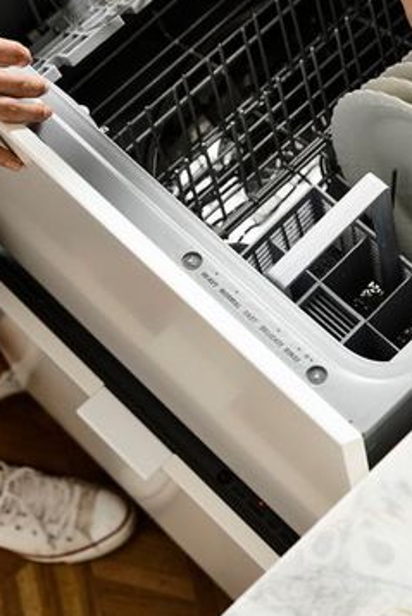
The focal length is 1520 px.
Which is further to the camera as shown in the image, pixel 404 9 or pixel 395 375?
pixel 404 9

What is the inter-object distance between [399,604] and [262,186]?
1.40 feet

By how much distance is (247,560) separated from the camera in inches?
52.0

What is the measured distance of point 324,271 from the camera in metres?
1.13

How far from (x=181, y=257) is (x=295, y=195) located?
0.68ft

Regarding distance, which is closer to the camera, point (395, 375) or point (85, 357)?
point (395, 375)

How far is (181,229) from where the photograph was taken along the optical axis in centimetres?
103

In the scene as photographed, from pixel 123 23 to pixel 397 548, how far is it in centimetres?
50

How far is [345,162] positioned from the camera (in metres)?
1.18

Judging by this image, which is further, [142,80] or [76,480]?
[76,480]

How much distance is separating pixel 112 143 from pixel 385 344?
9.5 inches

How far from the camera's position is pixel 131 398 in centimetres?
132

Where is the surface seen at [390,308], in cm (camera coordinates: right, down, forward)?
(13, 0, 110)

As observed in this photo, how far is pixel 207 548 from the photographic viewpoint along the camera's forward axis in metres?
1.46

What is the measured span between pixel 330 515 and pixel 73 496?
33.0 inches

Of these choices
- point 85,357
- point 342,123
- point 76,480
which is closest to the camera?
point 342,123

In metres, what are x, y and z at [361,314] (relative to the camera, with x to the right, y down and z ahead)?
(0.11, 0.00, 1.13)

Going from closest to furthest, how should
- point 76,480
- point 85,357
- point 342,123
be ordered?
point 342,123, point 85,357, point 76,480

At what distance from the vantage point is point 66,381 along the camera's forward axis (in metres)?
1.44

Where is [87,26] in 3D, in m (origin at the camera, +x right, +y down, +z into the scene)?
(-0.09, -0.22, 1.19)

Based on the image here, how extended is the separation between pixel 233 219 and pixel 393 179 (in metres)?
0.13

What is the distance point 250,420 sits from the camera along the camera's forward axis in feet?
3.55

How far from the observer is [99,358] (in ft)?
4.42
